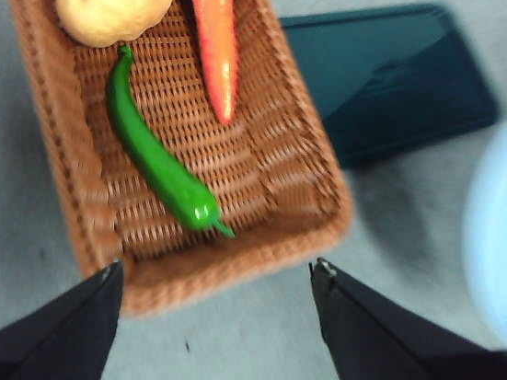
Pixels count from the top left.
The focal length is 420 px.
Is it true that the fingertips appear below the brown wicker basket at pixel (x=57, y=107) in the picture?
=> Yes.
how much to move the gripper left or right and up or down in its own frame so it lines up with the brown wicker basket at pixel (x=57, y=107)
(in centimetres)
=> The in-plane displacement from the gripper axis to the brown wicker basket at pixel (x=57, y=107) amounts to 10.3cm to the left and 2.7cm up.
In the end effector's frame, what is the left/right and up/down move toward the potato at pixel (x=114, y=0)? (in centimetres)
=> To center the potato at pixel (x=114, y=0) on the tool axis, the gripper moves 7.5cm to the left and 9.3cm up.
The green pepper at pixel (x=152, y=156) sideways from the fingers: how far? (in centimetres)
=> Best guess: 4.8cm to the left.
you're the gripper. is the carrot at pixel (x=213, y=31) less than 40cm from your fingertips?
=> Yes
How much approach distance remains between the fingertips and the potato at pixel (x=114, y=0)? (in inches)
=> Estimated 8.5in.
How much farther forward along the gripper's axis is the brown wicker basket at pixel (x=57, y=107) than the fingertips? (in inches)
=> The brown wicker basket at pixel (x=57, y=107) is 6.0in ahead.
